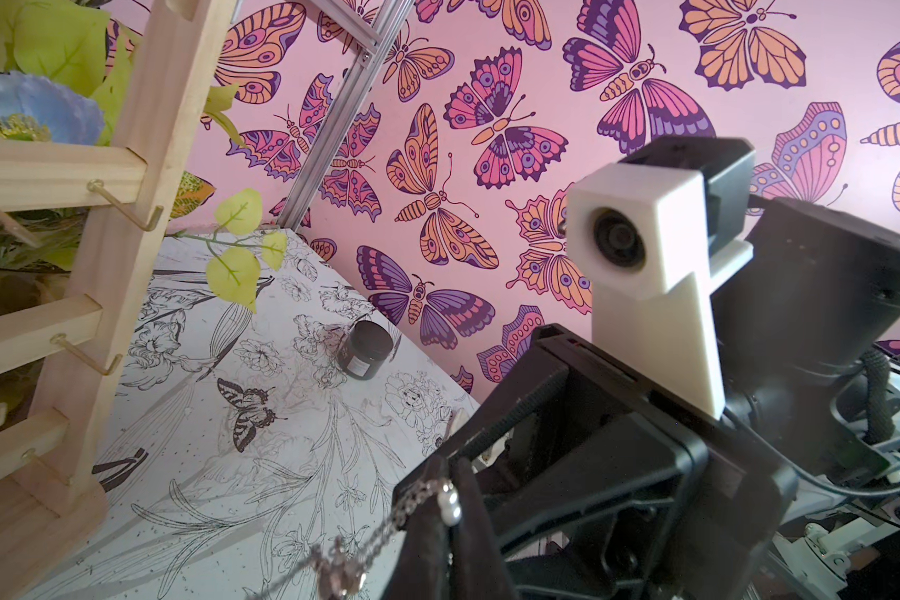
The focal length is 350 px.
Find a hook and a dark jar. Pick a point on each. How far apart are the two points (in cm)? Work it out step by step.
Hook: pixel (94, 184), depth ≈ 15.8 cm
Dark jar: pixel (367, 346), depth ≈ 54.4 cm
Difference across the image ≈ 14.1 cm
Depth difference = 54.4 - 15.8 = 38.6 cm
Total distance = √(difference across the image² + depth difference²) = √(14.1² + 38.6²) = 41.1 cm
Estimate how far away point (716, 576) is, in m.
0.12
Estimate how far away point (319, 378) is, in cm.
51.4
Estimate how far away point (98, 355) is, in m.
0.21
